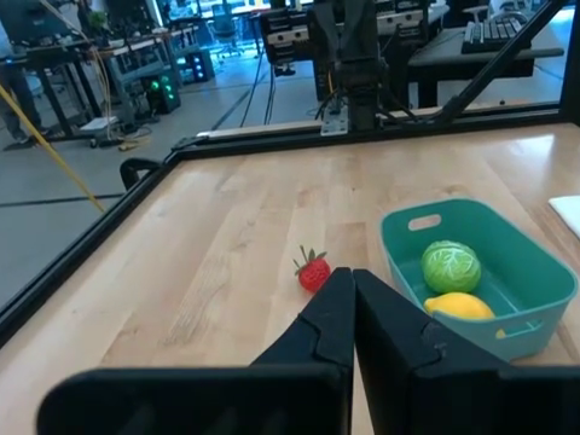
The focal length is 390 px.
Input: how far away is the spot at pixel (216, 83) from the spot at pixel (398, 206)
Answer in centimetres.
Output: 518.4 centimeters
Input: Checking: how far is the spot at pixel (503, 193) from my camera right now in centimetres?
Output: 47.6 centimeters
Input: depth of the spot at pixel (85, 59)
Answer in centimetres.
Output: 390.1 centimeters
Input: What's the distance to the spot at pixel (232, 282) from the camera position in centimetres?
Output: 41.6 centimeters
